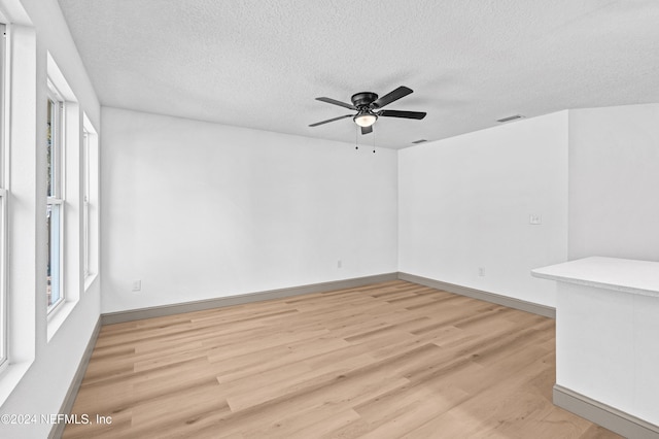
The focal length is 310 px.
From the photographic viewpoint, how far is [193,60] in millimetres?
2527

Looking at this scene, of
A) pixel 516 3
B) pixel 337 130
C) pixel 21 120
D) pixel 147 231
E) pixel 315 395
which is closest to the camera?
pixel 21 120

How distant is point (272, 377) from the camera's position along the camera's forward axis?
8.18 feet

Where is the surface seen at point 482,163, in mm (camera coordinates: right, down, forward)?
(2302, -845, 4730)

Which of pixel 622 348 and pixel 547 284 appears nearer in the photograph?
pixel 622 348

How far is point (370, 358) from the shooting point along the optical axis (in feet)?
9.24

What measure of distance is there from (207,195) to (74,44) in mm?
2195

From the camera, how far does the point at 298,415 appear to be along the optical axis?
2025 mm

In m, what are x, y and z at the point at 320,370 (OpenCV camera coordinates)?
(-0.07, 1.25, 2.60)

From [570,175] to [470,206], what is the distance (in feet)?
4.52

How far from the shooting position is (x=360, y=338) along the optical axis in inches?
129

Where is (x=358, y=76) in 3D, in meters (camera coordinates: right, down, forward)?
(0.26, -1.27, 2.80)

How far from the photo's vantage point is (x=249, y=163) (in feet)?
14.9

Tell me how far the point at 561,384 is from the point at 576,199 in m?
2.52

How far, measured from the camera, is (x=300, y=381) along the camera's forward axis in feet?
7.98

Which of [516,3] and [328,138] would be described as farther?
[328,138]

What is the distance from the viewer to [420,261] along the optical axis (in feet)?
18.7

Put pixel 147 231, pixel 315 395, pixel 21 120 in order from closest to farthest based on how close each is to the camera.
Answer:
pixel 21 120 → pixel 315 395 → pixel 147 231

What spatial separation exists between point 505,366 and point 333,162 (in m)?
3.77

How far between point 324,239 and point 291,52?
3.31 meters

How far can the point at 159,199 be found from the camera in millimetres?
3945

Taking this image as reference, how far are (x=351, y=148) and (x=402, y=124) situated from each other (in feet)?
4.56
